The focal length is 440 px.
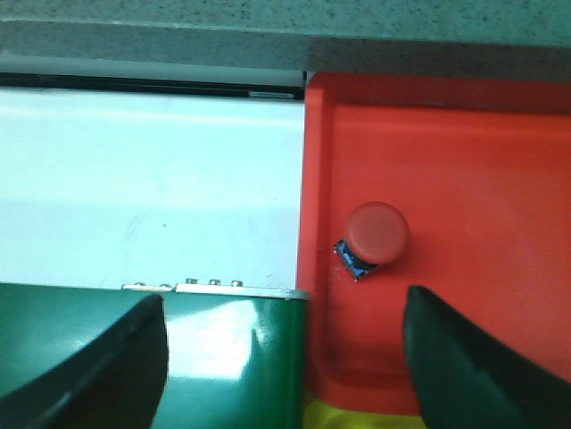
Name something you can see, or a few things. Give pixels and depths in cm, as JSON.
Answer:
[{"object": "yellow tray", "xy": [357, 416], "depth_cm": 27.3}, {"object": "red tray", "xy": [482, 179], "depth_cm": 35.2}]

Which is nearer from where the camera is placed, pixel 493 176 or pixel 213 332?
pixel 213 332

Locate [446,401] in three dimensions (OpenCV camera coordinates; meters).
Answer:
(0.033, 0.040, 0.091)

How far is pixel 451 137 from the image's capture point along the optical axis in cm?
36.4

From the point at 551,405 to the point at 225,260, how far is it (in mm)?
284

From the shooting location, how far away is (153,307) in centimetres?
10.3

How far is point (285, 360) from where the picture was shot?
24.7 cm

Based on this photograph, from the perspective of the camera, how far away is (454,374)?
0.282 feet

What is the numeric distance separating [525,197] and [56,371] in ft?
1.166

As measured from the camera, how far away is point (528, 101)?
35.4 cm

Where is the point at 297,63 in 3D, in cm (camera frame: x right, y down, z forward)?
(1.1, -10.0, 31.5)

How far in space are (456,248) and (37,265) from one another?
0.318 meters

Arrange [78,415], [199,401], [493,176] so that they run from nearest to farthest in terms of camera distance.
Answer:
1. [78,415]
2. [199,401]
3. [493,176]

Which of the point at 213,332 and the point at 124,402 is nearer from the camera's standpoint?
the point at 124,402

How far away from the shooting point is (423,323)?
10.0cm

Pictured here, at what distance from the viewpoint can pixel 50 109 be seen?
38.0 cm

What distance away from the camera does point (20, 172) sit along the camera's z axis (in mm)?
361

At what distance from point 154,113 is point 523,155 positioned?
307 millimetres
